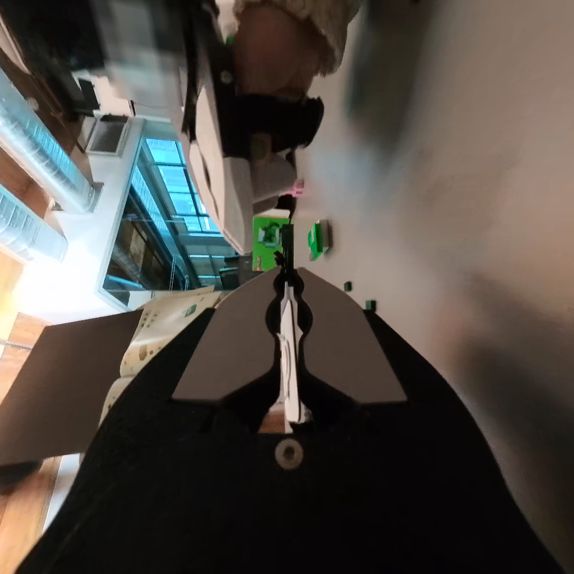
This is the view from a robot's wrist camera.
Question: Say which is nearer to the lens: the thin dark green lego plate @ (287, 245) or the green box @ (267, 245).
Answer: the thin dark green lego plate

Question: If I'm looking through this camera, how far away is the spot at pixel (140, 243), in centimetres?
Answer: 486.8 cm

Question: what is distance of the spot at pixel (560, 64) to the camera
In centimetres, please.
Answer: 6.6 cm

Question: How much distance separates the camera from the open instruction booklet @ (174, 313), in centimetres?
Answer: 53.4 cm

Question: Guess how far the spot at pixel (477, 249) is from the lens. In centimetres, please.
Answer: 9.0 cm

